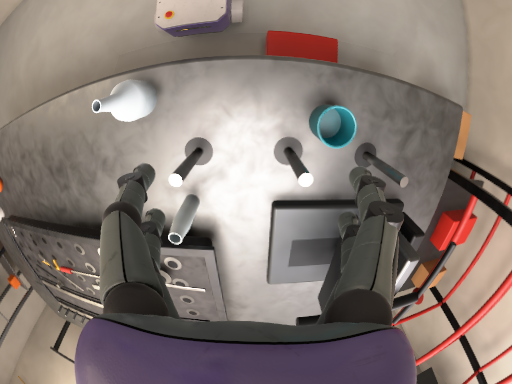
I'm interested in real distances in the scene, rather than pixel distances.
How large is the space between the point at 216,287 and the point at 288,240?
22.6 cm

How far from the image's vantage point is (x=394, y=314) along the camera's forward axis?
1.831 metres

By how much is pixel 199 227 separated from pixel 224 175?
15.6cm

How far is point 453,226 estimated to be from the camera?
0.756 meters

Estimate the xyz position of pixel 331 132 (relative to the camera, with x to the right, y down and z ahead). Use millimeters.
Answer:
(152, -120, 376)

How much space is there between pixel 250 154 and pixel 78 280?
32.75 inches

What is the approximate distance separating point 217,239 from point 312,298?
1.412ft

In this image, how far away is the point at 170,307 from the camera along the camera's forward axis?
7.4cm

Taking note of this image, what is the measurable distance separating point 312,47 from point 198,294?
112.3 centimetres

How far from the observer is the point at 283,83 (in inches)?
13.26

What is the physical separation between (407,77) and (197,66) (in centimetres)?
138.3

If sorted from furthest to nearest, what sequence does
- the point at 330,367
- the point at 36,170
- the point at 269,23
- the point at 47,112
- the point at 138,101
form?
the point at 269,23 → the point at 36,170 → the point at 47,112 → the point at 138,101 → the point at 330,367

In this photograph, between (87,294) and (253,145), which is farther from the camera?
(87,294)

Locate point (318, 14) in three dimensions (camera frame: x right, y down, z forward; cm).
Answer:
(35.1, -99.8, 78.9)

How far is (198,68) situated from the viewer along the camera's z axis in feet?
1.043

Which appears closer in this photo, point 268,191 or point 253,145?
point 253,145

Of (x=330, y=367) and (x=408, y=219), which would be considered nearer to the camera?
(x=330, y=367)

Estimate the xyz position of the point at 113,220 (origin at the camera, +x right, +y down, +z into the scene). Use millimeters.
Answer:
(-54, 11, 63)

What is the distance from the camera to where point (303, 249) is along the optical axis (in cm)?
47.7

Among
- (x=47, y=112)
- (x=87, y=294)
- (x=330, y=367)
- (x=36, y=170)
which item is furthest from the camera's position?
(x=87, y=294)

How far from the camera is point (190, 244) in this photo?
0.450 m

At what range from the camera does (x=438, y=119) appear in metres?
0.354

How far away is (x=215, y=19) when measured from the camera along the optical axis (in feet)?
2.064
